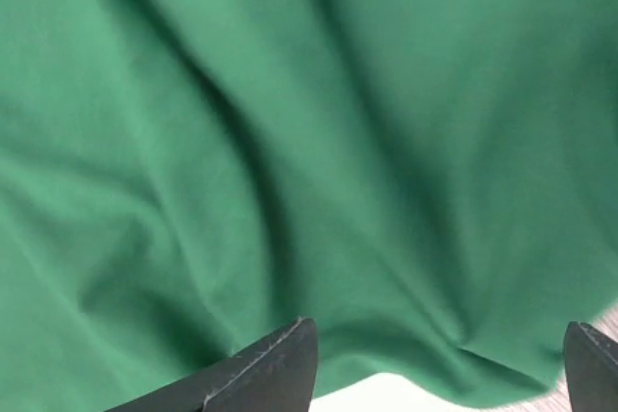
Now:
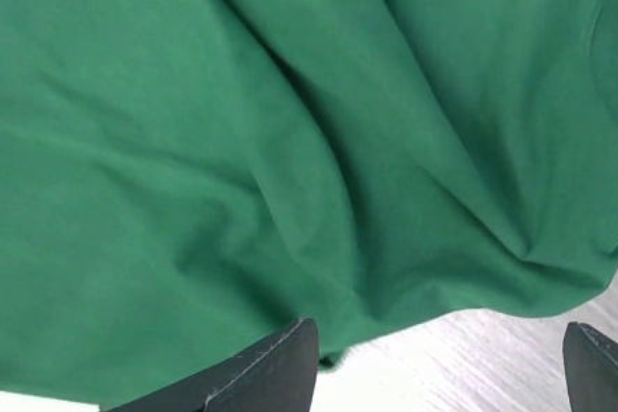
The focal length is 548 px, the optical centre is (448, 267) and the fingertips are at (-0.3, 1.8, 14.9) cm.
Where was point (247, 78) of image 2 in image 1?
[151, 88]
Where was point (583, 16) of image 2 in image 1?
[563, 57]
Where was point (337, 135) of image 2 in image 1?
[262, 168]
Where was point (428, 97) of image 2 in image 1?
[370, 142]
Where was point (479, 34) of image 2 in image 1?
[435, 66]
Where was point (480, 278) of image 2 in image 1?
[410, 354]
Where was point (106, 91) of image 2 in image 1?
out of view
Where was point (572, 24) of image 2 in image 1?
[548, 68]
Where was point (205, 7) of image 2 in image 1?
out of view
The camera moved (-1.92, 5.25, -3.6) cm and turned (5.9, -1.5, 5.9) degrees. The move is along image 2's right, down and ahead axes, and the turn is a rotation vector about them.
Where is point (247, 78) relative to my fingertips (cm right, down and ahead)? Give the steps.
Match in image 1: (151, 88)
Lens distortion: small
With the camera's turn undone = (151, 88) rotated by (-5.9, 1.5, -5.9) degrees = (163, 180)
Shift in y = 180 - 78 = 102 px
Pixels from centre = 180 - 267 = -87 px
Depth = (focal length · move down - pixels from centre · move ahead) / shift = (548 · 5.25 - (-87) · (-3.6)) / 102 = (2877 - 313.2) / 102 = 2563.8 / 102 = 25.1 cm
Right of the camera = (x - centre x) · depth / focal length = (247 - 448) · 25.1 / 548 = -9.2 cm
Down from the camera = (y - centre y) · depth / focal length = (78 - 267) · 25.1 / 548 = -8.7 cm
Offset = (right, down, depth) - fingertips = (-9.2, -8.7, 25.1) - (-0.3, 1.8, 14.9) = (-8.9, -10.5, 10.2) cm
Would closing now pinch that exact spot? no
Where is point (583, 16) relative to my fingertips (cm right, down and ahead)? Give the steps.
Match in image 1: (563, 57)
Lens distortion: small
With the camera's turn undone = (563, 57) rotated by (-5.9, 1.5, -5.9) degrees = (555, 108)
Shift in y = 108 - 16 = 92 px
Pixels from centre = 108 - 267 = -159 px
Depth = (focal length · move down - pixels from centre · move ahead) / shift = (548 · 5.25 - (-159) · (-3.6)) / 92 = (2877 - 572.4) / 92 = 2304.6 / 92 = 25.1 cm
Right of the camera ≈ 6.3 cm
Down from the camera ≈ -11.6 cm
Offset = (right, down, depth) - fingertips = (6.3, -11.6, 25.1) - (-0.3, 1.8, 14.9) = (6.6, -13.4, 10.2) cm
Would closing now pinch that exact spot? no
